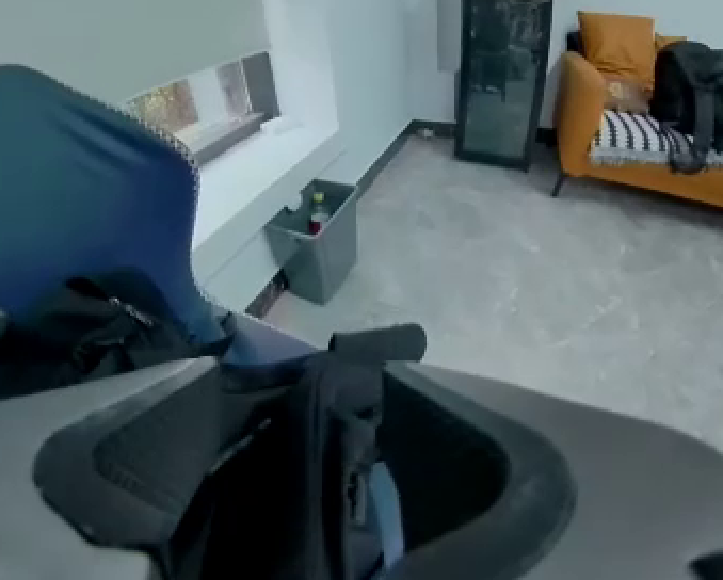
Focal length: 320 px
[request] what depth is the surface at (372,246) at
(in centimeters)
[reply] 114.3
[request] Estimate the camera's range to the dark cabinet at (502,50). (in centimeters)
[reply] 106.2
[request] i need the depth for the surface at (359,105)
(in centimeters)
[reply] 105.3
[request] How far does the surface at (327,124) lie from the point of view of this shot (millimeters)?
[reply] 958
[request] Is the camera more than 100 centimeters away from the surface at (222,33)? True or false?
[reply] False.
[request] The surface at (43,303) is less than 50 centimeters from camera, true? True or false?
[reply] True.
